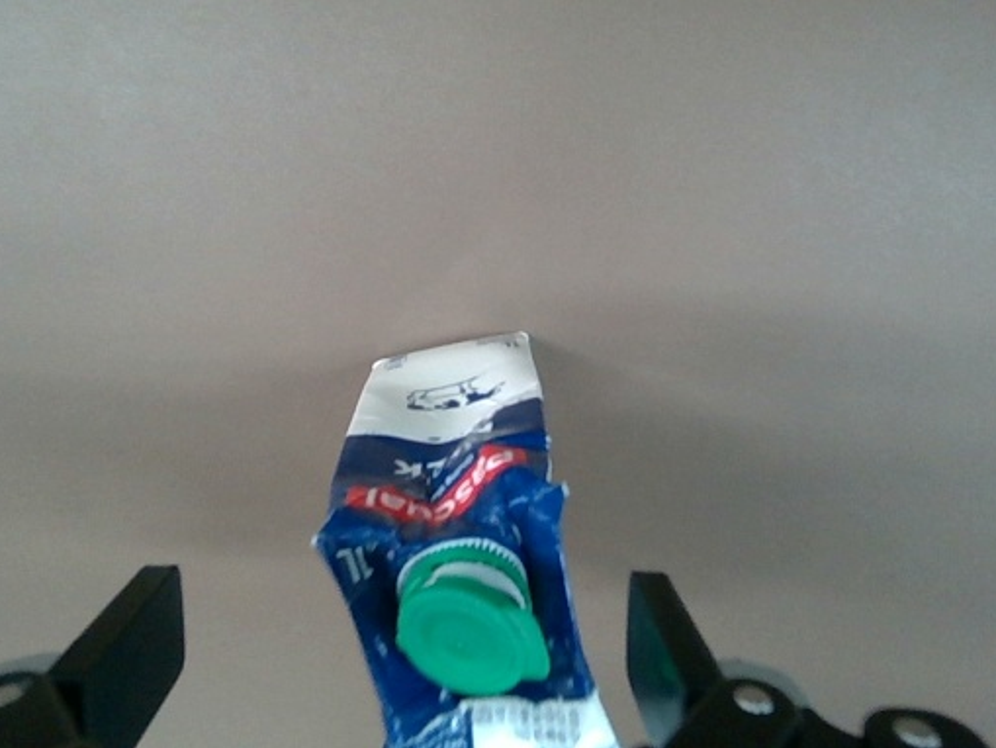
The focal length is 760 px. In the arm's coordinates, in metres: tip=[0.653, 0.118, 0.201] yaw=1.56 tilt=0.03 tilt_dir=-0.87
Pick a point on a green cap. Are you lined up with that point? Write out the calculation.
Green cap: at (468, 629)
Spot straight below the gripper: (416, 568)
Error right in the picture ≈ 0.012 m
Error up in the picture ≈ -0.010 m
Picture right, in the arm's axes = (cos(yaw), sin(yaw)) = (cos(1.56), sin(1.56)) = (0.011, 1.000)
Picture up, in the arm's axes = (-sin(yaw), cos(yaw)) = (-1.000, 0.011)
Move = error right * picture right + error up * picture up = 0.012 * (0.011, 1.000) + (-0.010) * (-1.000, 0.011) = (0.010, 0.012) m
New position = tip + move = (0.653, 0.118) + (0.010, 0.012) = (0.663, 0.130) m
Length of the move = sqrt(0.010^2 + 0.012^2) = 0.016 m
Lined up (within 0.02 m)? 0.016 < 0.02, so yes
